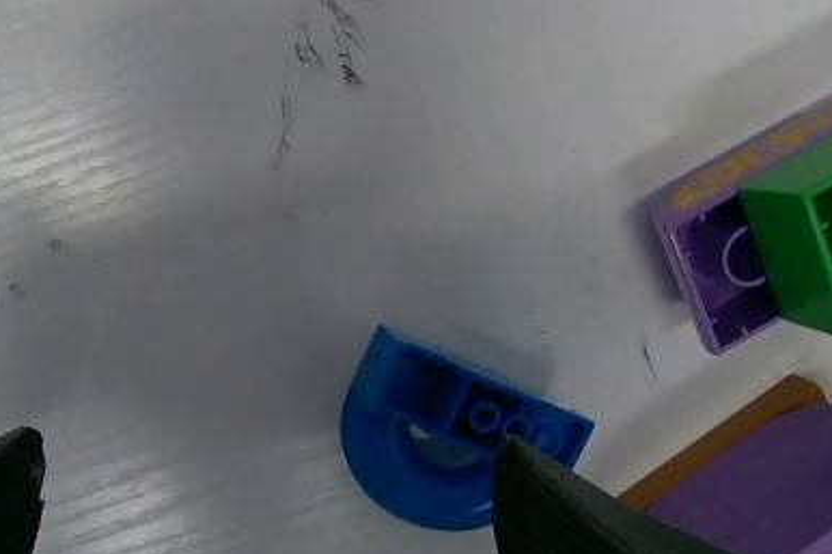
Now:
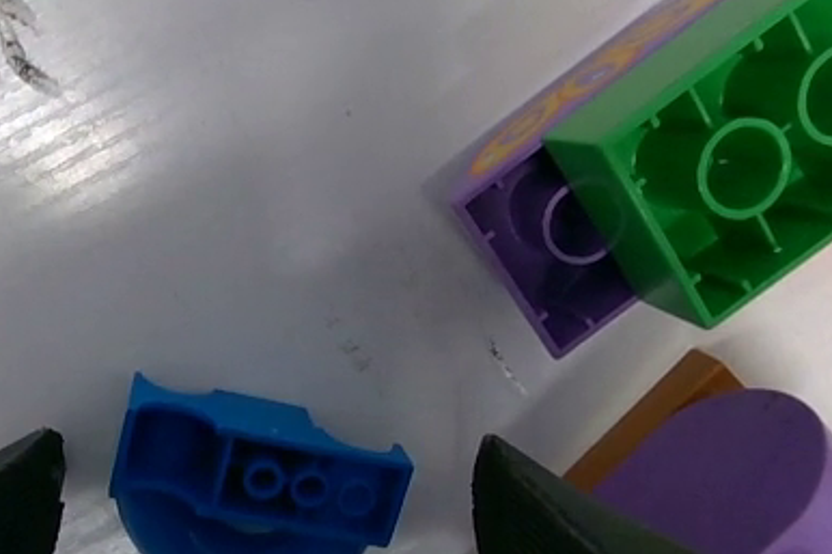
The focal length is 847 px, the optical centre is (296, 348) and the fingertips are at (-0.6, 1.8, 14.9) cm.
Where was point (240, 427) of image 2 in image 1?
[477, 373]
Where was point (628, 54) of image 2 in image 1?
[798, 139]
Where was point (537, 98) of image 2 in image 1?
[716, 161]
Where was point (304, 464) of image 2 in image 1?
[515, 410]
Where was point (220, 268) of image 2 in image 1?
[456, 253]
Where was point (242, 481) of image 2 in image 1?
[468, 416]
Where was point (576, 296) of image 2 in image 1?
[726, 313]
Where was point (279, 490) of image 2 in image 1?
[494, 428]
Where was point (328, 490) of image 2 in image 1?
[529, 433]
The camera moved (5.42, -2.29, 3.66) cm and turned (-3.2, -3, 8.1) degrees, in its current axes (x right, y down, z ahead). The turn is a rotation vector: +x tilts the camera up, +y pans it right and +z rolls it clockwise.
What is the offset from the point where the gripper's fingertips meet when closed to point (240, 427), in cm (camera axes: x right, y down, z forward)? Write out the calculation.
Match in image 1: (477, 373)
Lens distortion: small
With the camera's turn undone = (477, 373) rotated by (3.2, 3, -8.1) degrees = (522, 297)
Shift in x = 522 - 240 = 282 px
Pixels from centre = 522 - 296 = 226 px
Depth = (focal length × move right - pixels from centre × move ahead) / shift = (847 × 5.42 - 226 × 3.66) / 282 = (4590.74 - 827.16) / 282 = 3763.58 / 282 = 13.3 cm
Right of the camera = (x - centre x) × depth / focal length = (240 - 296) × 13.3 / 847 = -0.9 cm
Down from the camera = (y - centre y) × depth / focal length = (427 - 348) × 13.3 / 847 = 1.2 cm
From the fingertips = (right, down, depth) - fingertips = (-0.9, 1.2, 13.3) - (-0.6, 1.8, 14.9) = (-0.3, -0.6, -1.6) cm
Between the fingers? maybe
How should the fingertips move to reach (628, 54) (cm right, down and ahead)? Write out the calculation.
Match in image 1: (798, 139)
Lens distortion: small
With the camera's turn undone = (798, 139) rotated by (3.2, 3, -8.1) degrees = (830, 4)
Shift in x = 830 - 628 = 202 px
Pixels from centre = 830 - 296 = 534 px
Depth = (focal length × move right - pixels from centre × move ahead) / shift = (847 × 5.42 - 534 × 3.66) / 202 = (4590.74 - 1954.44) / 202 = 2636.3 / 202 = 13.1 cm
Right of the camera = (x - centre x) × depth / focal length = (628 - 296) × 13.1 / 847 = 5.1 cm
Down from the camera = (y - centre y) × depth / focal length = (54 - 348) × 13.1 / 847 = -4.5 cm
From the fingertips = (right, down, depth) - fingertips = (5.1, -4.5, 13.1) - (-0.6, 1.8, 14.9) = (5.7, -6.3, -1.8) cm
Between the fingers? no
